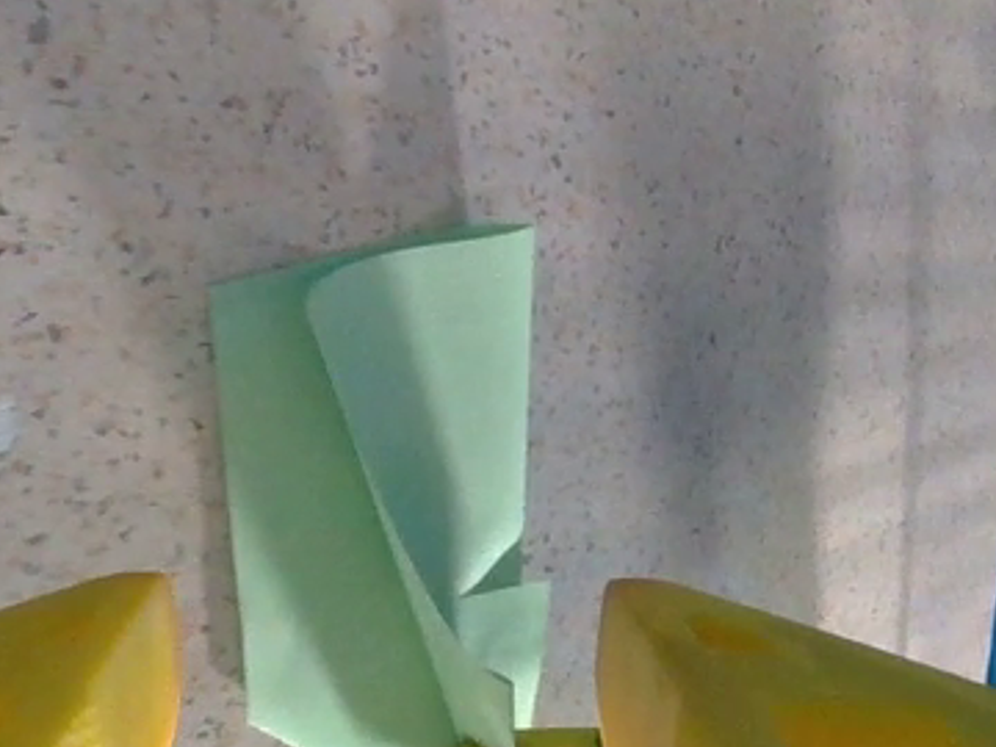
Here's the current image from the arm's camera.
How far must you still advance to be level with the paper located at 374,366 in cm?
14.7
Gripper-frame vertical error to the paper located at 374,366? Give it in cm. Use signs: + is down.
7.0
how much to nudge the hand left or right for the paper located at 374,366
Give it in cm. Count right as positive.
-0.3
